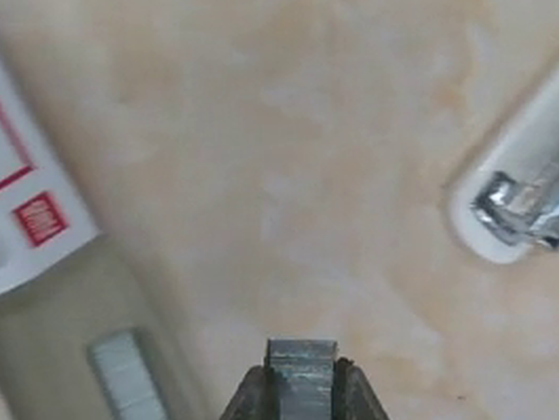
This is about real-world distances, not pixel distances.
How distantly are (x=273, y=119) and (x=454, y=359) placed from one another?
0.091 m

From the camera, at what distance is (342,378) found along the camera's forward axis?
0.132 metres

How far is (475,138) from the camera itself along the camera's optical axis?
0.763ft

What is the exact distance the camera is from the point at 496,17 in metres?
0.228

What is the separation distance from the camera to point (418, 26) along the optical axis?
0.730 ft

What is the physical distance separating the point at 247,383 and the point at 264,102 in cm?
10.0

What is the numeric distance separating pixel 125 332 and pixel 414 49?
4.20 inches

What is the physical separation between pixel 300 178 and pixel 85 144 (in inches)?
2.18

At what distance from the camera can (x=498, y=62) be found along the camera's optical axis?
230mm

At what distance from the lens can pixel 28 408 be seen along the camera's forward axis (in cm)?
21.1

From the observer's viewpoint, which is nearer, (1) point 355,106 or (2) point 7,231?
(2) point 7,231

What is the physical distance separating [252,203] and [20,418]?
0.265ft

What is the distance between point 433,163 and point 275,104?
0.159ft

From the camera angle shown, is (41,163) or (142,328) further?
(142,328)

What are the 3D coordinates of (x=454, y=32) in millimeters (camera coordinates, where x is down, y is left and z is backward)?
(-48, -48, -225)

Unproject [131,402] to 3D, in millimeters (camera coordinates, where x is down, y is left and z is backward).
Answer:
(51, 38, -217)

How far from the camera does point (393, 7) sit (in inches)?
8.65

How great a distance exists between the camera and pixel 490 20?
22.8cm

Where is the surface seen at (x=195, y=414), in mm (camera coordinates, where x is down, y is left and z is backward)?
(56, 23, -224)

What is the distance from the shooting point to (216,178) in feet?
0.708
